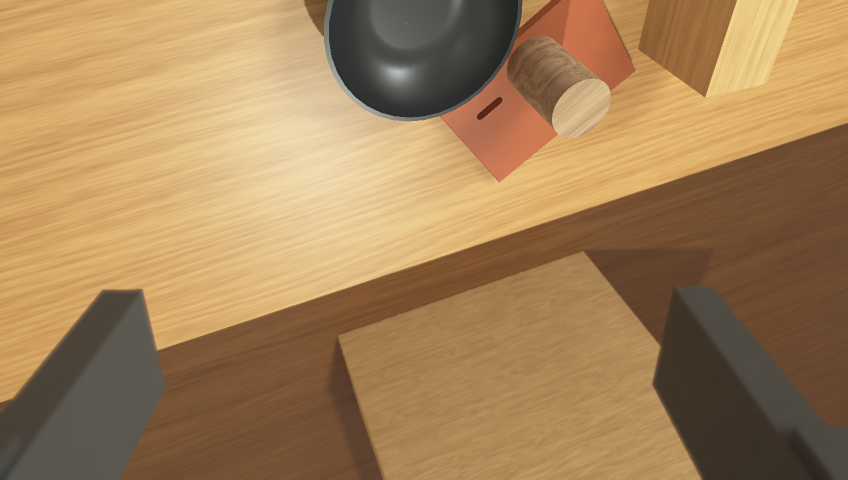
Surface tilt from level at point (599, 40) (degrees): 0°
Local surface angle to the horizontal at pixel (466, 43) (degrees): 39°
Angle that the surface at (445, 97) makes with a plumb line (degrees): 28°
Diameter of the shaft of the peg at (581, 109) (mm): 44 mm
